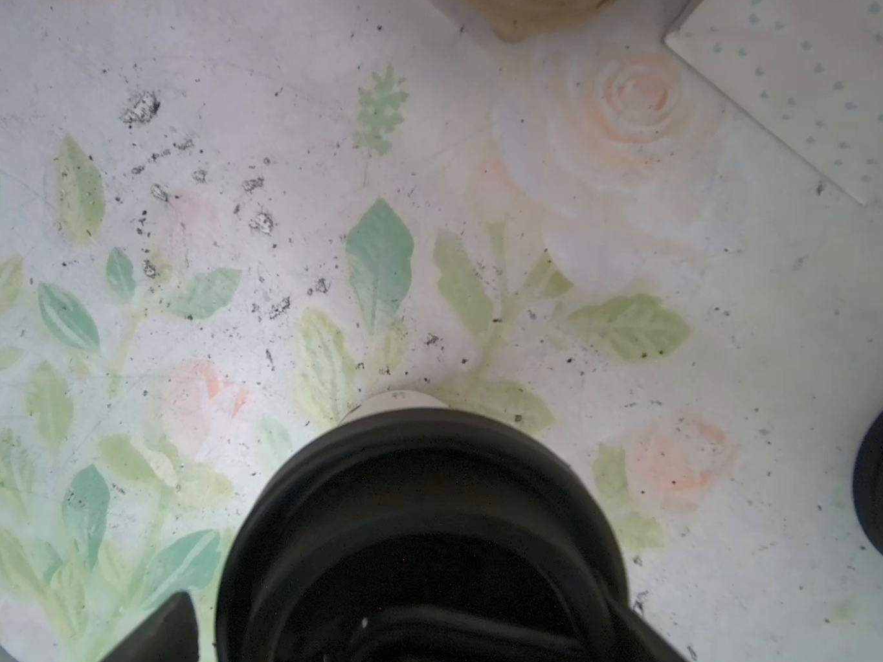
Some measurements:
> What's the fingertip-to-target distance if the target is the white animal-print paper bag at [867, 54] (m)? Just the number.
0.214
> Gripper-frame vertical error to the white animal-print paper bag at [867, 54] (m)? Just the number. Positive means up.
0.108
